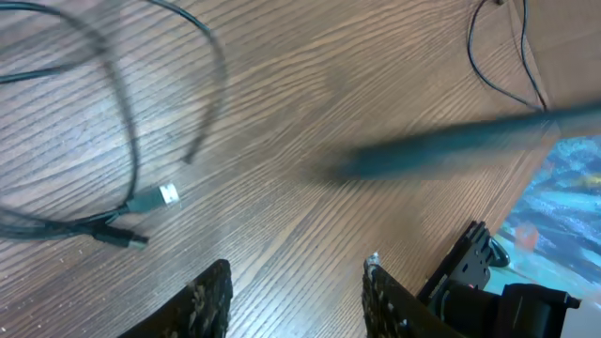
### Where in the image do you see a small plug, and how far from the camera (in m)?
x=161, y=196, 0.274 m

